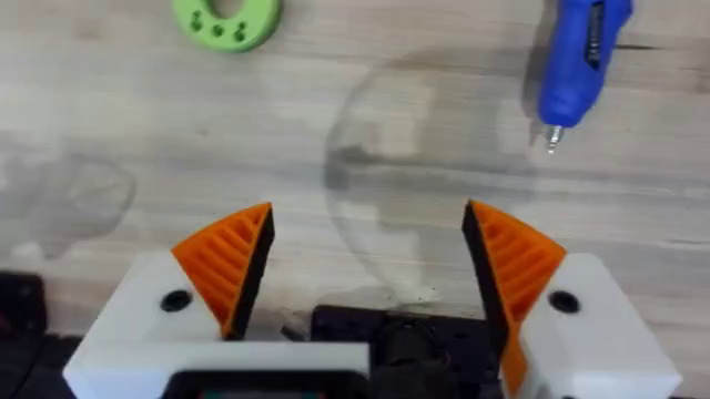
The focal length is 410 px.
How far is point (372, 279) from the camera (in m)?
0.419
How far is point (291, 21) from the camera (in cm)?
36.3
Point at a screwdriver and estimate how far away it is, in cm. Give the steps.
Pixel: (592, 20)
Opposite edges: (546, 66), (604, 79)
Span in pixels = sqrt((604 - 546)^2 + (79 - 66)^2) = 59 px
True span: about 4.5 cm
Distance = focal length * true span / span in pixels = 410 * 4.5 / 59 = 31.3 cm
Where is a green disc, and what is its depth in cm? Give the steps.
Pixel: (235, 33)
Opposite edges: (181, 26), (275, 26)
Span in pixels = 275 - 181 = 94 px
True span: about 8.1 cm
Distance = focal length * true span / span in pixels = 410 * 8.1 / 94 = 35.3 cm
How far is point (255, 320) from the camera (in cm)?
44.0
